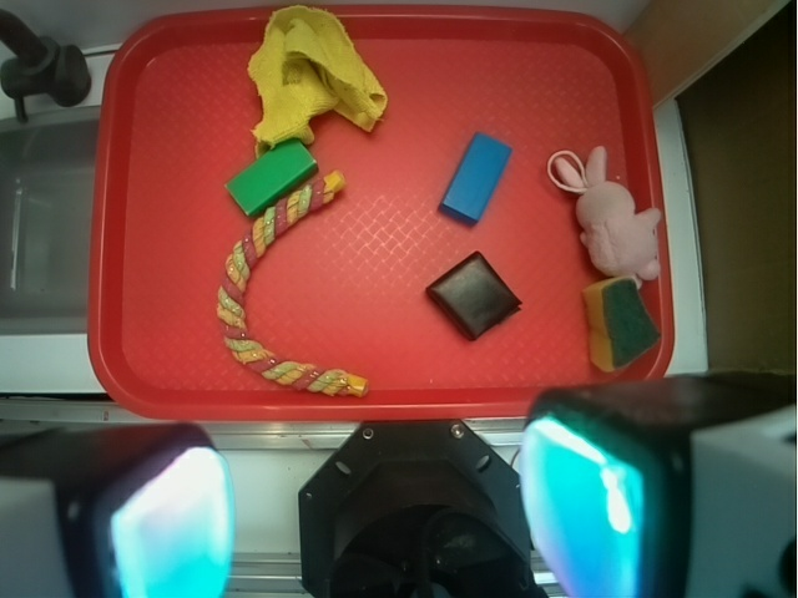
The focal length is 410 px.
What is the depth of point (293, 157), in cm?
27.9
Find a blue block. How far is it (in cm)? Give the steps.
Pixel: (476, 178)
Edges: (456, 218), (496, 140)
Size in pixels = √((496 - 456)² + (218 - 140)²) = 88 px
Real size ≈ 6.2 cm
Depth = focal length · real size / size in pixels = 410 · 6.2 / 88 = 28.9 cm
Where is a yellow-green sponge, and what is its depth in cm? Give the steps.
Pixel: (619, 325)
Edges: (602, 280), (630, 363)
Size in pixels = √((630 - 602)² + (363 - 280)²) = 88 px
Real size ≈ 5.9 cm
Depth = focal length · real size / size in pixels = 410 · 5.9 / 88 = 27.5 cm
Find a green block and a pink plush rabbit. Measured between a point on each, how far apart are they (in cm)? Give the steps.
Green block: at (272, 178), depth ≈ 27.7 cm
Pink plush rabbit: at (614, 221), depth ≈ 26.9 cm
Difference across the image ≈ 23.2 cm
Depth difference = 27.7 - 26.9 = 0.8 cm
Distance = √(difference across the image² + depth difference²) = √(23.2² + 0.8²) = 23.2 cm
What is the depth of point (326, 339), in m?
0.282
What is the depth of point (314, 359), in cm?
28.0
